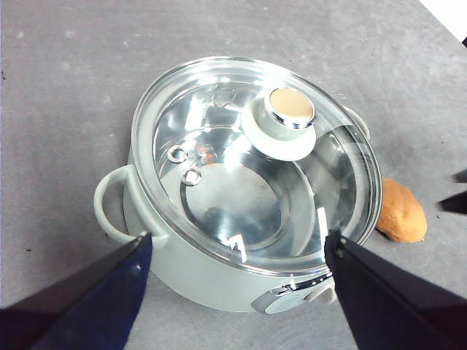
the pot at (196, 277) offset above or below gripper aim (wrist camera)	Down: 0.10m
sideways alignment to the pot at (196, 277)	Left: 0.03m
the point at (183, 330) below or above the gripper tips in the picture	Below
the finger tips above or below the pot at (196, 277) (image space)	Above
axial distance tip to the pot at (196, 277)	0.11m
